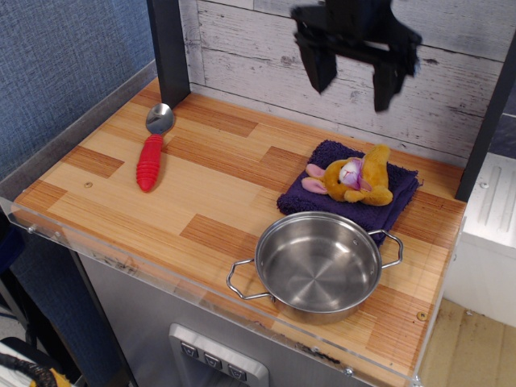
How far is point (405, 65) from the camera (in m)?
0.339
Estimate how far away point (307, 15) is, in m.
0.364
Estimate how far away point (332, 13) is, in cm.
33.4
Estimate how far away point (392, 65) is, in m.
0.337
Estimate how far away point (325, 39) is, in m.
0.372
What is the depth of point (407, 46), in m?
0.324
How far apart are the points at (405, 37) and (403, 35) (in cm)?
0.3
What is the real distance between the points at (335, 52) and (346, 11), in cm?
4.8
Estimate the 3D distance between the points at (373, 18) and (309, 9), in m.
0.053
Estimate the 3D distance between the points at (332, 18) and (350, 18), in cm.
1.5
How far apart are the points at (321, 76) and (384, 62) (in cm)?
6.9
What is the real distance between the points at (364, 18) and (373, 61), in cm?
3.6
